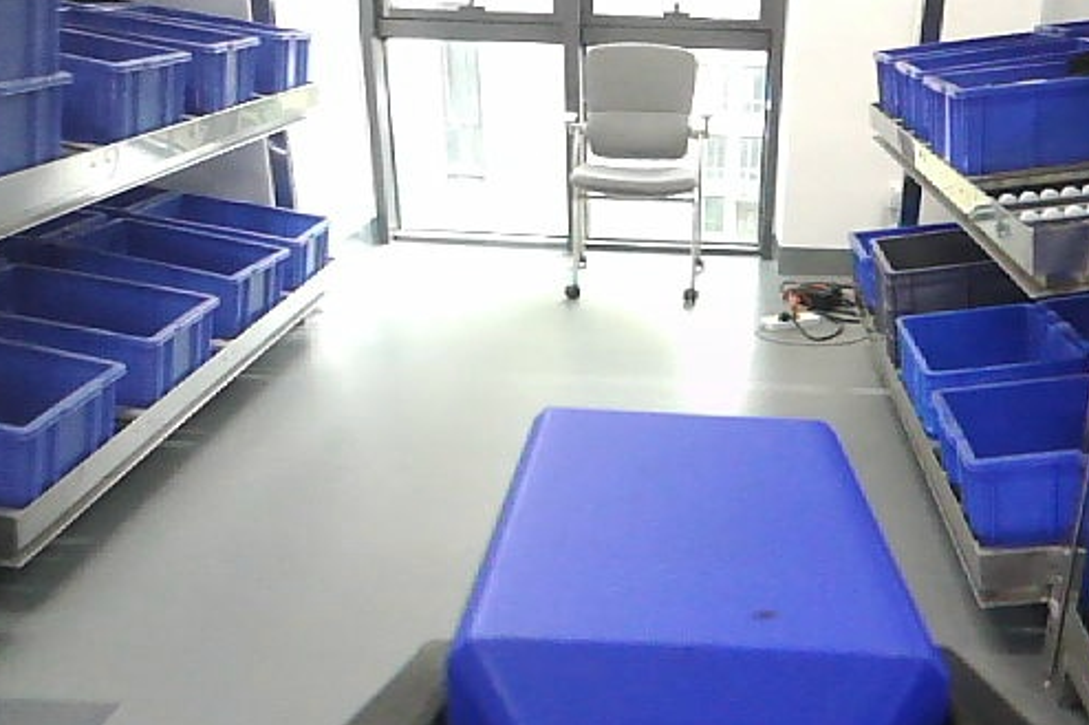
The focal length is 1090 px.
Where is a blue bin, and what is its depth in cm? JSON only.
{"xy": [29, 452], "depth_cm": 188.0}
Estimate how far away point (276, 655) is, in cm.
189.5
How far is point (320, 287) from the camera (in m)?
3.392
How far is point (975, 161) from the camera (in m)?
2.038
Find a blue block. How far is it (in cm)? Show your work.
Pixel: (666, 675)
Edges: (448, 712), (944, 712)
Apparent size = 944 - 448 = 496 px
True size: about 4.4 cm
Depth = focal length * true size / apparent size = 1090 * 4.4 / 496 = 9.7 cm
